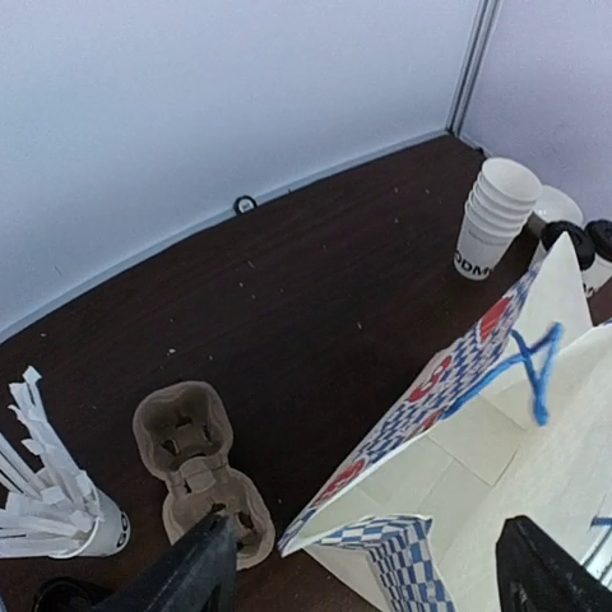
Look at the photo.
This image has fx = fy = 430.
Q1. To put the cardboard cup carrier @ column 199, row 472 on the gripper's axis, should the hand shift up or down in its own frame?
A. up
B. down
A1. B

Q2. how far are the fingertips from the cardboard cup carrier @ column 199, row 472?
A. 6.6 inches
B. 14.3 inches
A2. B

